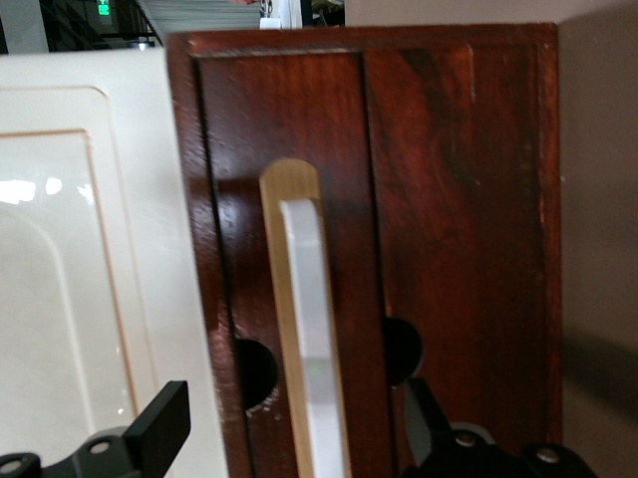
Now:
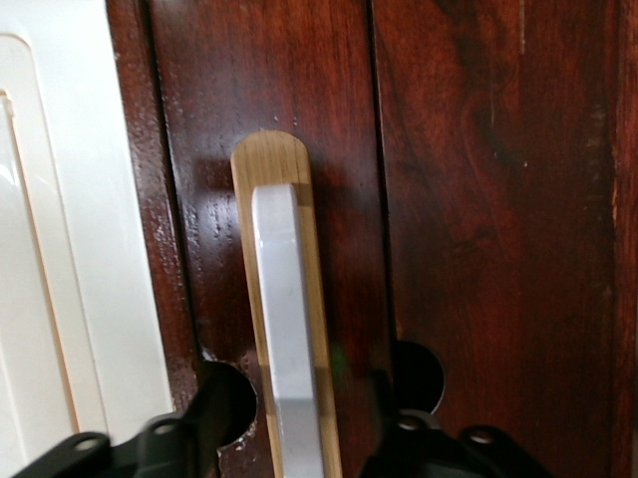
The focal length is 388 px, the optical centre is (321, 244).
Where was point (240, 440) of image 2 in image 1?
[266, 402]
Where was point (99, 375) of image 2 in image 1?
[151, 353]
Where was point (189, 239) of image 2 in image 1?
[227, 242]
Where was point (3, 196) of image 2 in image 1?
[80, 211]
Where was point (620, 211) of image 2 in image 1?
[546, 216]
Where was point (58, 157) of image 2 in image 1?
[125, 180]
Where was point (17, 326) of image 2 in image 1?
[86, 314]
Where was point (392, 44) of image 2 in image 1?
[380, 95]
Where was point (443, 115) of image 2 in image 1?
[417, 146]
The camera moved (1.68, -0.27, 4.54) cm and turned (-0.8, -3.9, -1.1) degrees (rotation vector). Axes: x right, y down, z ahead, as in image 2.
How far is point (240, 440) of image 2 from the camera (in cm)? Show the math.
In image 1: (266, 402)
Lens distortion: small
With the camera's turn undone = (266, 402) rotated by (0.8, 3.9, 1.1) degrees = (290, 394)
Disparity in x = 290 - 240 = 50 px
Pixels from centre = 290 - 321 = -31 px
Depth = (focal length * move right - pixels from centre * move ahead) / disparity = (388 * 1.68 - (-31) * 4.54) / 50 = (651.84 - (-140.74)) / 50 = 792.58 / 50 = 15.9 cm
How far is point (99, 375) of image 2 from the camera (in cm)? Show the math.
In image 1: (151, 353)
Lens distortion: small
With the camera's turn undone = (151, 353) rotated by (0.8, 3.9, 1.1) degrees = (180, 341)
Disparity in x = 180 - 99 = 81 px
Pixels from centre = 180 - 321 = -141 px
Depth = (focal length * move right - pixels from centre * move ahead) / disparity = (388 * 1.68 - (-141) * 4.54) / 81 = (651.84 - (-640.14)) / 81 = 1291.98 / 81 = 16.0 cm
